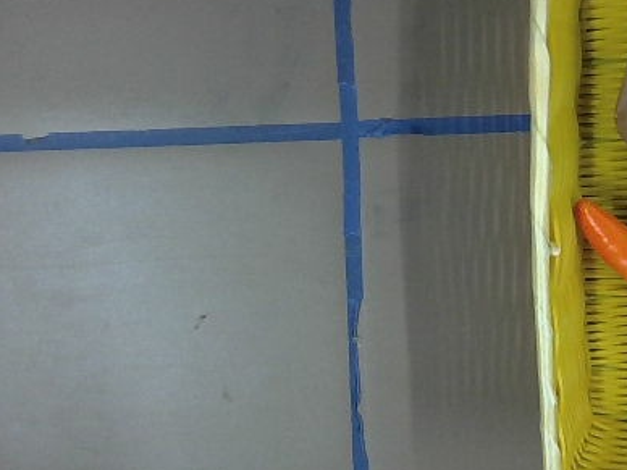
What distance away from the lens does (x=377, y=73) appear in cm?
41.4

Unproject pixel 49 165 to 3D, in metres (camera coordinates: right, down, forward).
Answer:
(-0.151, -0.040, 0.446)

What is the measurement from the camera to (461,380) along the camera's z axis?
44.6 centimetres

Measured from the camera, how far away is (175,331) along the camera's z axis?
1.507ft

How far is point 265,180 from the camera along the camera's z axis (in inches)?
17.07

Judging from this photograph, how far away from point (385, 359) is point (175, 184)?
0.525 ft

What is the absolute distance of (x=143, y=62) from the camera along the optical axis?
0.427 metres

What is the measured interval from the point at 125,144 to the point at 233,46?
8.4 cm

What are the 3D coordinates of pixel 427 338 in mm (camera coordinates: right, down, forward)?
(68, 62, 443)

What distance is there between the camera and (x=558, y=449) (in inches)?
14.75

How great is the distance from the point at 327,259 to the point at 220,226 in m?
0.064

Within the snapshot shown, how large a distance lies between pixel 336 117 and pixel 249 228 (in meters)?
0.082

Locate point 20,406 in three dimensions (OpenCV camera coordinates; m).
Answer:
(-0.179, 0.105, 0.481)

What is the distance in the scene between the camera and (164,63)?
42.6 centimetres

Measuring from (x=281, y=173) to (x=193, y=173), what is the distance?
5.1 cm

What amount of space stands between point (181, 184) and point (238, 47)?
0.278 ft

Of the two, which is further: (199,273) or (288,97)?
(199,273)

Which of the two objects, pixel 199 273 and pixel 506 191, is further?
pixel 199 273

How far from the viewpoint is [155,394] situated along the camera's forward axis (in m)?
0.469

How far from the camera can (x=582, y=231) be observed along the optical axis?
0.394 meters

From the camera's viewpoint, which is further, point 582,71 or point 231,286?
point 231,286
